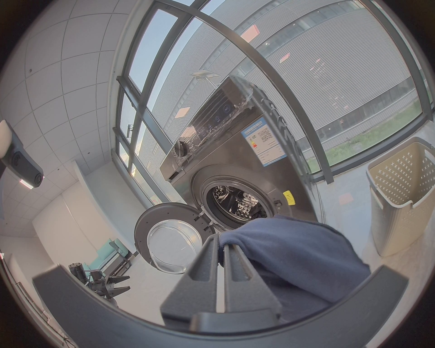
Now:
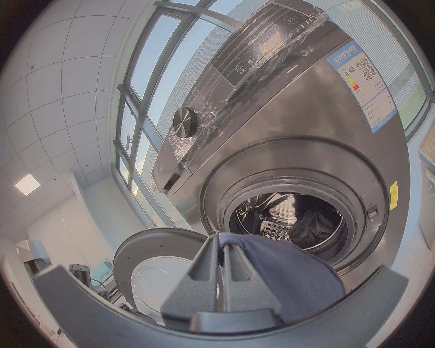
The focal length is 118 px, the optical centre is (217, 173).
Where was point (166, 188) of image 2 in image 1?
[170, 178]
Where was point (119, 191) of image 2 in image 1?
[120, 175]
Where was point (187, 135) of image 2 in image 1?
[182, 156]
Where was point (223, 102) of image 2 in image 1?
[197, 146]
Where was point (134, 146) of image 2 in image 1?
[135, 134]
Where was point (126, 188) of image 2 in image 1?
[126, 172]
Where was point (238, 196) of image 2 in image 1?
[208, 186]
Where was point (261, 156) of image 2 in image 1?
[215, 169]
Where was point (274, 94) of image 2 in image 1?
[217, 146]
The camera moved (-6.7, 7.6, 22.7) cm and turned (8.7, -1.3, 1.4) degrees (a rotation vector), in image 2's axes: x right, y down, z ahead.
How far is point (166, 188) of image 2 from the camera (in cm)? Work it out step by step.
Match in image 1: (170, 178)
Lens distortion: small
Without the rotation = (170, 178) rotated by (-8.7, 1.3, -1.4) degrees = (173, 197)
Parallax in y = 197 − 188 = 9 px, too small to triangulate
Estimated depth ≈ 37.1 cm
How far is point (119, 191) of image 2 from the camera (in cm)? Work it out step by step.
Match in image 1: (120, 175)
Lens distortion: too large to triangulate
Estimated depth ≈ 318.2 cm
